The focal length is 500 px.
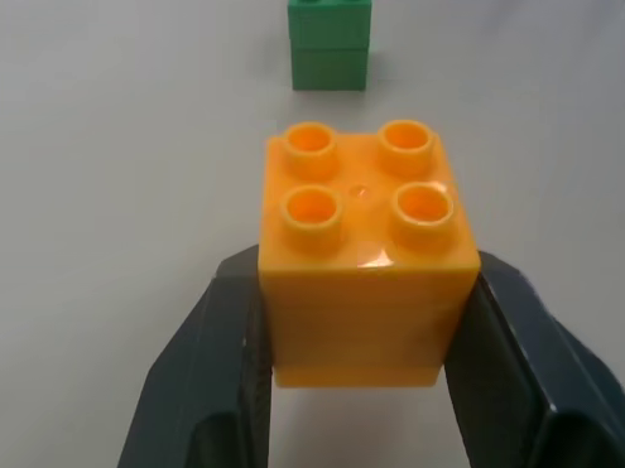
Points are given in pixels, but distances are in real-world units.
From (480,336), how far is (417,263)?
0.047 feet

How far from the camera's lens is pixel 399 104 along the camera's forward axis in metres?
0.194

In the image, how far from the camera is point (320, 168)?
8.3 centimetres

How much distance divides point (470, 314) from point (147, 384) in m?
0.048

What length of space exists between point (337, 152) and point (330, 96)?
0.397ft

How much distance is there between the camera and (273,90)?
20.4cm

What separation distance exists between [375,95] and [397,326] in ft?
0.451

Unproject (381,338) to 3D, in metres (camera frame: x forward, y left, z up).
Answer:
(0.083, -0.011, -0.017)

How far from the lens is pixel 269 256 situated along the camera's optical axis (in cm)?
7.4

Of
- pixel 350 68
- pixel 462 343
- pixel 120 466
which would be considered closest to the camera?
pixel 120 466

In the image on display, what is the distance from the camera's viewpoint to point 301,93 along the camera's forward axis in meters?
0.202

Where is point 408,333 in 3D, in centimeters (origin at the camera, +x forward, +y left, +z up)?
(8.2, -1.6, -1.6)

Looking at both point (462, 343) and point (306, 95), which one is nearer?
point (462, 343)

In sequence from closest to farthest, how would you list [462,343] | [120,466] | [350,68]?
1. [120,466]
2. [462,343]
3. [350,68]

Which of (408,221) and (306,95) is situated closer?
(408,221)

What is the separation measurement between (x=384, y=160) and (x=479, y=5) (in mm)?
195

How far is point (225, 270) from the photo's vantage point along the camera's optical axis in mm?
81

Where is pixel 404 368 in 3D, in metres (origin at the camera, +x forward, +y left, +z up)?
(0.088, -0.016, -0.024)

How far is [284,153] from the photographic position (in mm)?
86

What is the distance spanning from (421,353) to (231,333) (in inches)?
1.42

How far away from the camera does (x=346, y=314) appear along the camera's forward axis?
0.079m

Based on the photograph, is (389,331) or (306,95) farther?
(306,95)

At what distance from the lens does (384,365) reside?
87 mm
